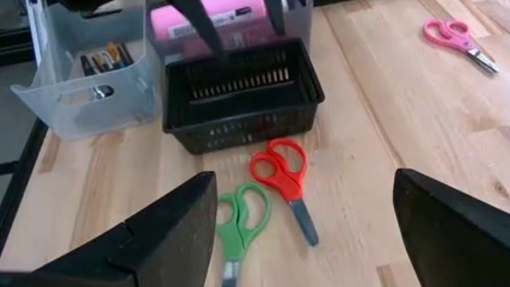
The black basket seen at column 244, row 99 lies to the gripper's left.
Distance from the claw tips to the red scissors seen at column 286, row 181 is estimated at 0.254 meters.
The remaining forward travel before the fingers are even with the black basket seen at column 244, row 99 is 0.341 meters.
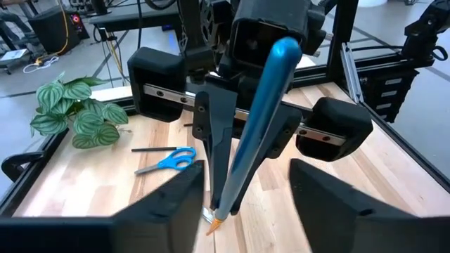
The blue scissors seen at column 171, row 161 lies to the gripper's left.
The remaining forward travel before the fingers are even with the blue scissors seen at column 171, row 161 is 0.306 meters.
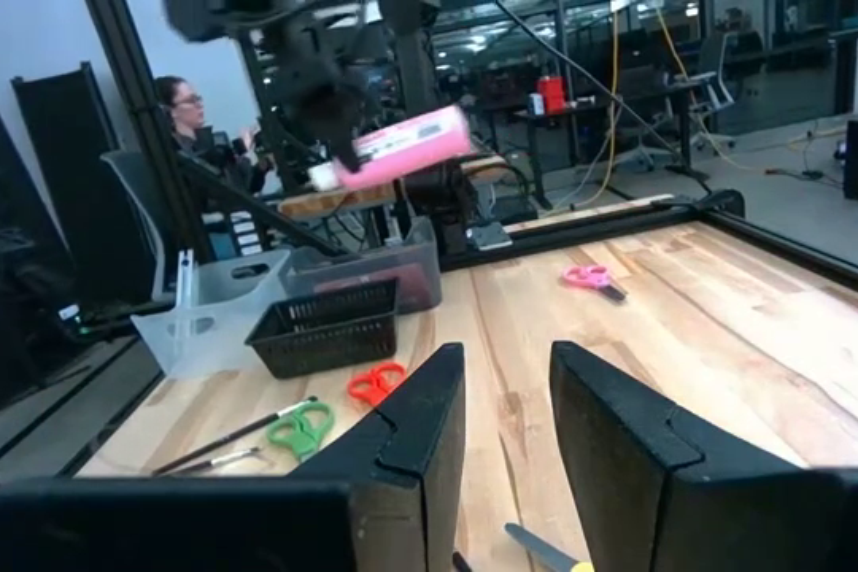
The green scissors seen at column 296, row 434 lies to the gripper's left.
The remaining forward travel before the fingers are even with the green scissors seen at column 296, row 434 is 0.259 meters.
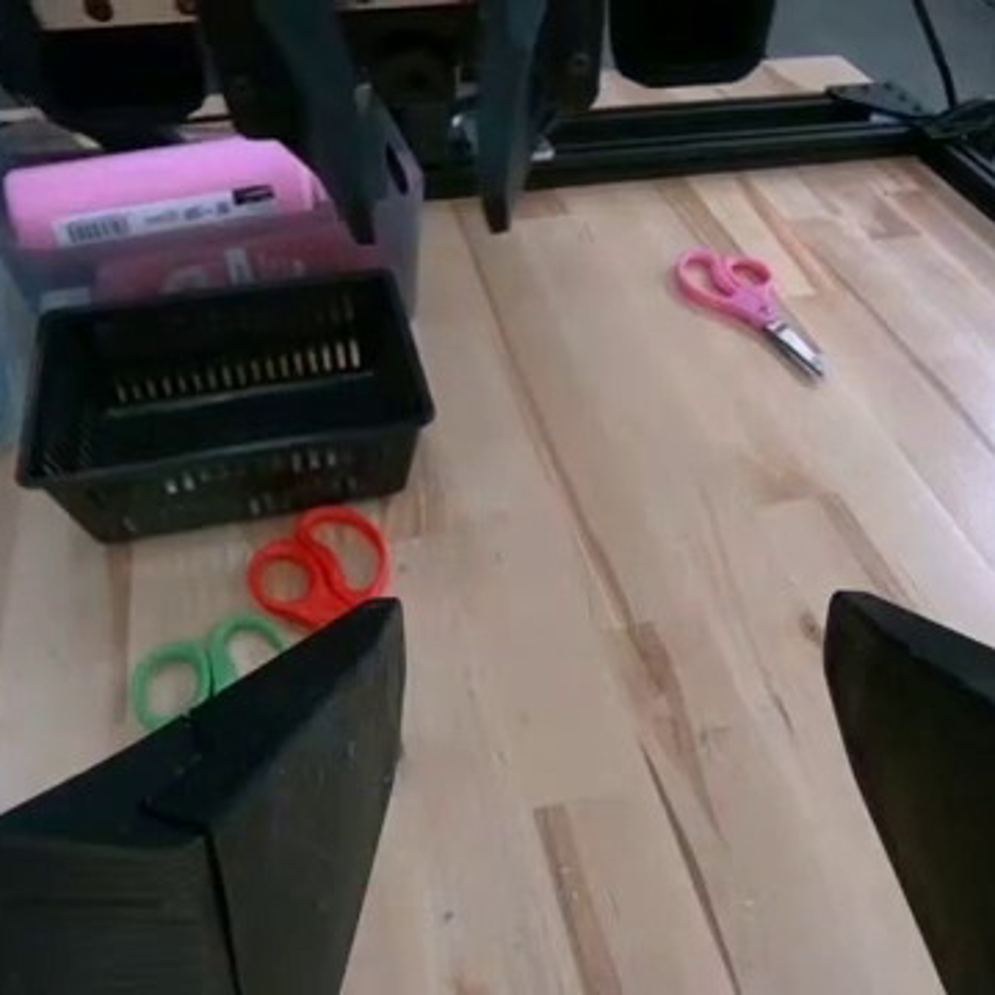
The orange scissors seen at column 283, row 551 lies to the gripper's left.
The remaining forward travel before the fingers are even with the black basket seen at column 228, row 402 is 0.325 meters.
